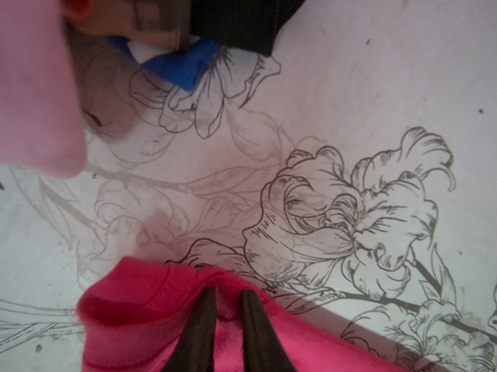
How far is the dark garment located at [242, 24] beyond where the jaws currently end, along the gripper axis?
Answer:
1.9 centimetres
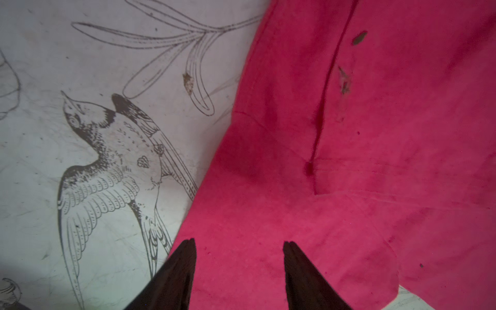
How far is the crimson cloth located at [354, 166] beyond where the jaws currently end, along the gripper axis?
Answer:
4.4 centimetres
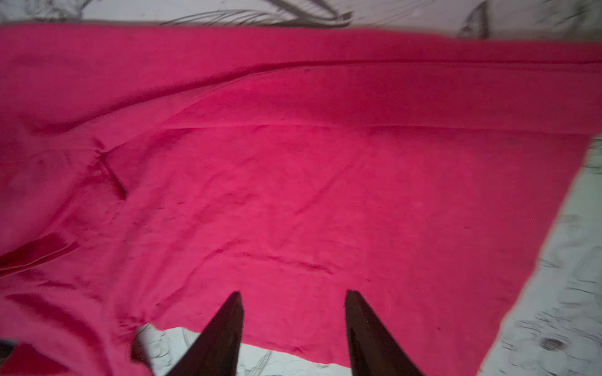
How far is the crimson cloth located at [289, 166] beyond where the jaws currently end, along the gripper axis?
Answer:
12.5 centimetres
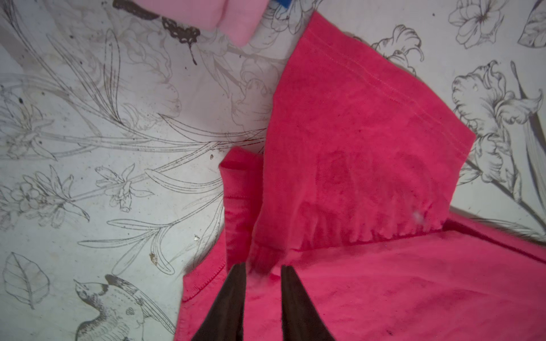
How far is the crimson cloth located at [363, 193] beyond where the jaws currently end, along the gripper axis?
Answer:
8.3 centimetres
